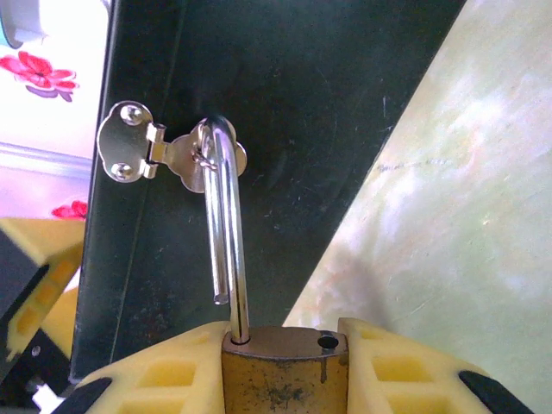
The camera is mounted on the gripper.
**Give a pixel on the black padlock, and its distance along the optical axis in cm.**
black padlock not visible

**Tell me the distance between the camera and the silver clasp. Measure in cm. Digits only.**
8.9

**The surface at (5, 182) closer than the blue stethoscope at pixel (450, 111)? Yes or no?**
not in frame

